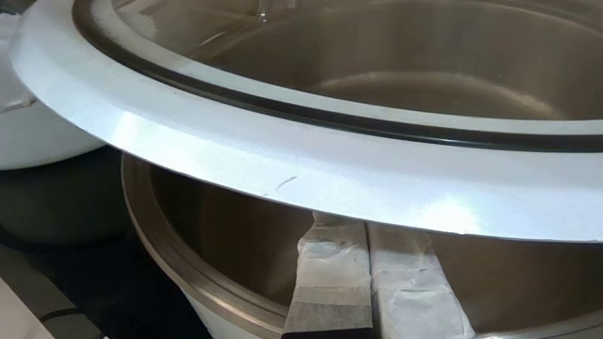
Operator: I want to know how far the spot at pixel (543, 57) is from the camera. [cm] Digits only.
Robot: 26.3
Operator: depth from camera for the spot at pixel (229, 330)
[cm] Digits only.
Robot: 13.8
Operator: I'd like the distance from the camera to the spot at pixel (464, 215). [cm] Digits only.
Robot: 7.3
Operator: Between the spot at pixel (233, 176) and the spot at pixel (123, 279), which is further from where the shot was taken?
Robot: spot at pixel (123, 279)
